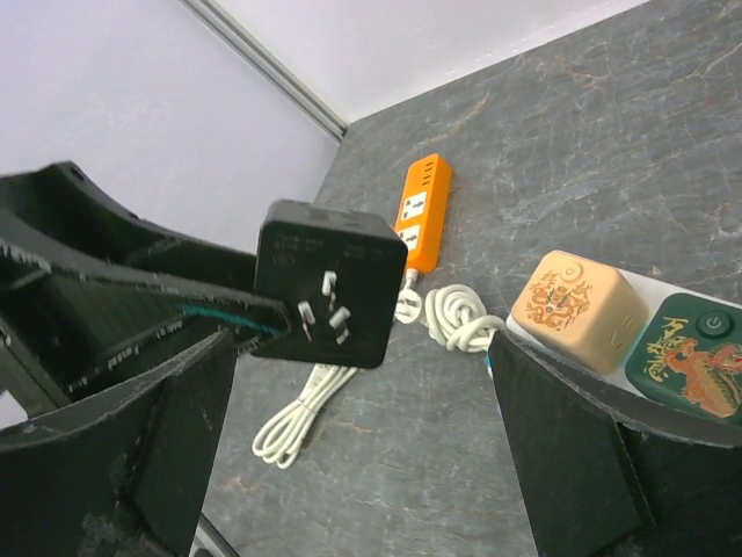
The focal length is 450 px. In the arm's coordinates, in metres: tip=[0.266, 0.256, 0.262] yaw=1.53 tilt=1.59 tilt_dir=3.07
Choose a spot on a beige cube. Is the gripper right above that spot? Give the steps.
Beige cube: pixel (576, 308)
Going straight down, the gripper lands at: (635, 502)
Error right in the image ≈ 0.032 m (measured parallel to the ground, though from here the point appears left of the landing spot)
Error up in the image ≈ 0.086 m
Image right, in the arm's axes = (cos(yaw), sin(yaw)) = (cos(1.53), sin(1.53)) = (0.041, 0.999)
Image up, in the arm's axes = (-sin(yaw), cos(yaw)) = (-0.999, 0.041)
Move = error right × image right + error up × image up = 0.032 × (0.041, 0.999) + 0.086 × (-0.999, 0.041) = (-0.085, 0.035) m
Goal = tip + move = (0.266, 0.256) + (-0.085, 0.035) = (0.181, 0.291) m
Distance to move = √((-0.085)² + 0.035²) = 0.092 m
Lined up (within 0.02 m)? 0.092 ≥ 0.02, so no
